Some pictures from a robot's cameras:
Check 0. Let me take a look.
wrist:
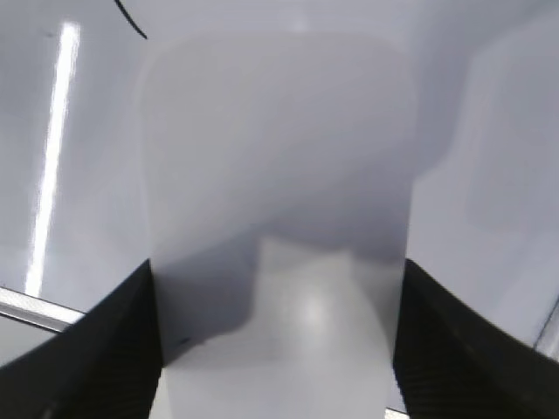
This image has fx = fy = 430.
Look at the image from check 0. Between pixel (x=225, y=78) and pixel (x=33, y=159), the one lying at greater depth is pixel (x=33, y=159).
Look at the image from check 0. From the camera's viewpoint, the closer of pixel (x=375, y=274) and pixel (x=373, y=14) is pixel (x=375, y=274).
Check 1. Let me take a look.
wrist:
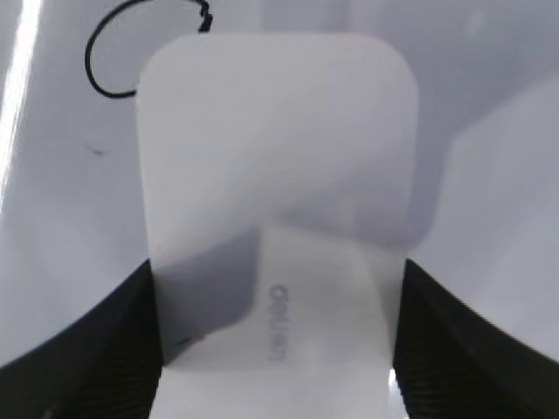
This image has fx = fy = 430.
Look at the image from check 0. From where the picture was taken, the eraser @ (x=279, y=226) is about 0.098 m away.
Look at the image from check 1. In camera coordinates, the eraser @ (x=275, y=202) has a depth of 0.097 m.
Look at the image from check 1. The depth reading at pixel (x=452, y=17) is 0.162 m.
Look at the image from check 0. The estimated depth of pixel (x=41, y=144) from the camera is 0.231 m.
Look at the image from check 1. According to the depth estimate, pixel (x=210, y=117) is 0.092 m from the camera.
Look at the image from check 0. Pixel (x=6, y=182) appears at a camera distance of 0.240 m.
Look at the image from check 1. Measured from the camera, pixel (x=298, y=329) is 0.107 m away.
